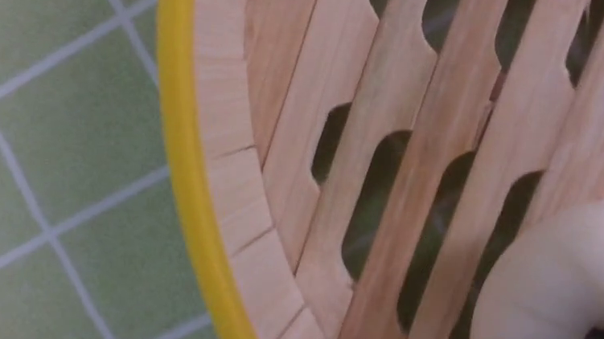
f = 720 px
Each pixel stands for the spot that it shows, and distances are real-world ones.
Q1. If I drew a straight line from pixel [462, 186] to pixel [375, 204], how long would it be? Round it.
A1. Roughly 0.02 m

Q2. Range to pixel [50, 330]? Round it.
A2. Roughly 0.21 m

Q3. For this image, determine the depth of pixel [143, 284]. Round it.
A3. Roughly 0.20 m

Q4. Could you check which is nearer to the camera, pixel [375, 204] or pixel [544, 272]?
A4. Pixel [544, 272]

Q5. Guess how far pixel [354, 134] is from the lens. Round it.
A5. Roughly 0.16 m

